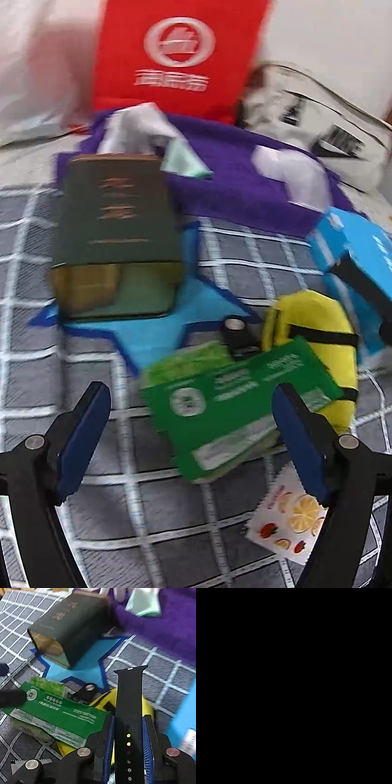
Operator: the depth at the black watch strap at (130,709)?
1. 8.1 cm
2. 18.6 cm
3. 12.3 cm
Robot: 3. 12.3 cm
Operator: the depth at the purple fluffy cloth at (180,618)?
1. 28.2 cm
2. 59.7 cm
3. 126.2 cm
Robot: 1. 28.2 cm
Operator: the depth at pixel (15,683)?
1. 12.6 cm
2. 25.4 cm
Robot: 2. 25.4 cm
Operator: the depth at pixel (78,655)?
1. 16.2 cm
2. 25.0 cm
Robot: 2. 25.0 cm
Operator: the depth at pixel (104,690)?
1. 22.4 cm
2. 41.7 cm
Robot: 1. 22.4 cm
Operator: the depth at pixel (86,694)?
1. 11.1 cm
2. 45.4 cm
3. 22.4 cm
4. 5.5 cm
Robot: 3. 22.4 cm
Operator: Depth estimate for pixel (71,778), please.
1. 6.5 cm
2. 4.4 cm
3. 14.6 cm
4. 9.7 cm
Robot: 1. 6.5 cm
